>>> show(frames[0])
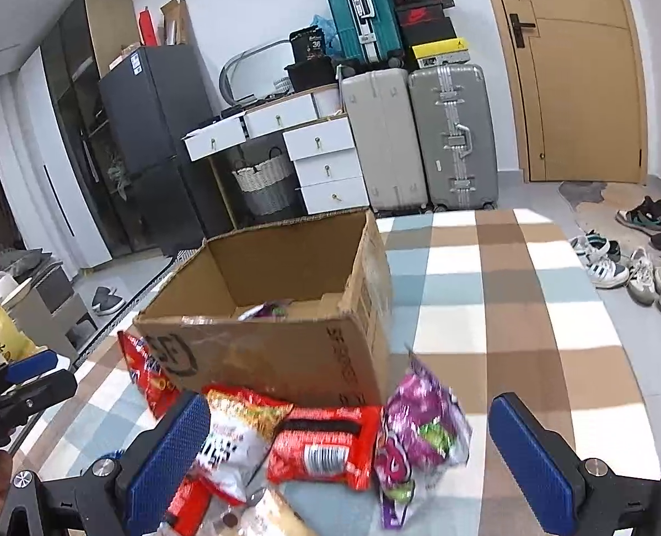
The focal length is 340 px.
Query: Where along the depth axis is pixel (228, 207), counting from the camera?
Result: 2.12m
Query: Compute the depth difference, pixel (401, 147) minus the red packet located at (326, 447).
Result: 1.35m
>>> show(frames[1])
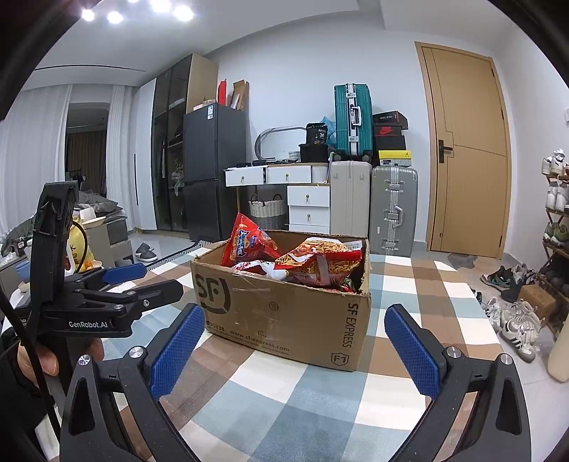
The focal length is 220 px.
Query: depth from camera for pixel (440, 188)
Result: 1.74m
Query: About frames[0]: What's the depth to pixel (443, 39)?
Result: 1.31m
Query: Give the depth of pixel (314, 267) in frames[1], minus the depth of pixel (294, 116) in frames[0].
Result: -1.40m
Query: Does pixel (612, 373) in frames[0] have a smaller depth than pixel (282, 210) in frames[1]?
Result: yes
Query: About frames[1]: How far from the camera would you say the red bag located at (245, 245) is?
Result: 0.27m
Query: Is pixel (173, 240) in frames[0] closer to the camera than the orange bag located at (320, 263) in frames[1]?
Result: no
